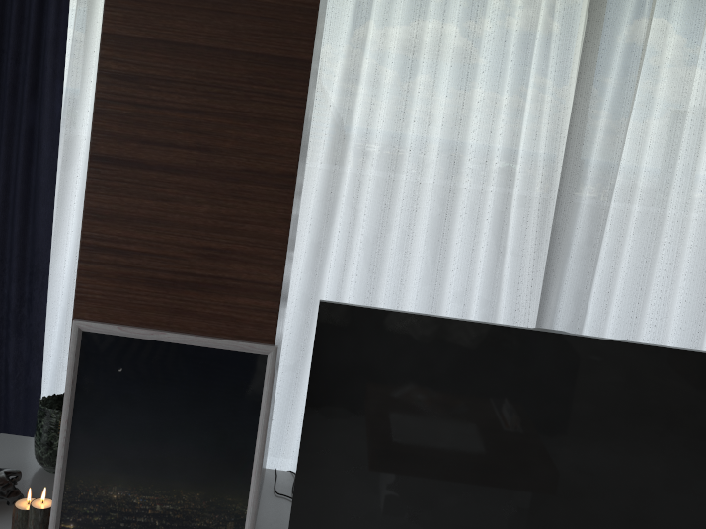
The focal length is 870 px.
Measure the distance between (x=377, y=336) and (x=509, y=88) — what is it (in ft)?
5.34

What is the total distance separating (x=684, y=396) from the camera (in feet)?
7.71

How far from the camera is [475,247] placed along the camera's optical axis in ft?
11.9

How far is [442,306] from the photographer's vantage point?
3.70 metres

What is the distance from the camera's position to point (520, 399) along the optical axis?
7.69ft

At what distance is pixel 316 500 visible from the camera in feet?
7.85

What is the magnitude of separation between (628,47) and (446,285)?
3.96 ft

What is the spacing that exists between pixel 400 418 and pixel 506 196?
1.47m

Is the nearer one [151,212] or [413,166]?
[151,212]

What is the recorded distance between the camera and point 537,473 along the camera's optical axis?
7.84ft

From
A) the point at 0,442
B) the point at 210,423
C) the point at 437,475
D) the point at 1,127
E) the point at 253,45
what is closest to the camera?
the point at 253,45

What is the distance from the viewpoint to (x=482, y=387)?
2335 millimetres

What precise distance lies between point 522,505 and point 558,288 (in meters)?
1.44

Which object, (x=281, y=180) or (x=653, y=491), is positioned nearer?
(x=281, y=180)

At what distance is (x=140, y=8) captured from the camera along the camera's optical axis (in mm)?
1969

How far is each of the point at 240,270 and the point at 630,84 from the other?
2037mm

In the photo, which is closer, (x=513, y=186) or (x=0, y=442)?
(x=0, y=442)

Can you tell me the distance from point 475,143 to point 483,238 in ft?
1.30

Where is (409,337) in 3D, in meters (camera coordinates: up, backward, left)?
(-0.19, -2.30, -0.15)

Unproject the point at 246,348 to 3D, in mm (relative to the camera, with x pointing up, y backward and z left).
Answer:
(-203, -2129, 259)

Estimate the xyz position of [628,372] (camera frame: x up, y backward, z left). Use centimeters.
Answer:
(-28, -233, -72)

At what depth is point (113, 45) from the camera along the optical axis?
199 centimetres

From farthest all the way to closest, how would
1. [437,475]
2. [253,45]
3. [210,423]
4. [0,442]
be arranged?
[0,442] > [437,475] > [210,423] > [253,45]
